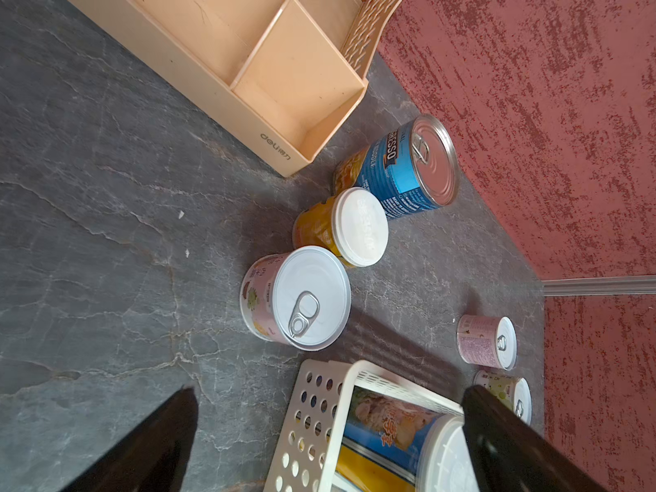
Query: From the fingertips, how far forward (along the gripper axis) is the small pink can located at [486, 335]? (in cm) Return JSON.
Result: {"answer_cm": 25.8}
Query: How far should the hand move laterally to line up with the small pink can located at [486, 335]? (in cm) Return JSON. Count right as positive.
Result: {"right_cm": 24.3}
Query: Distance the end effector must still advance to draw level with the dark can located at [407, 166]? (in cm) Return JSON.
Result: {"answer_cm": 18.6}
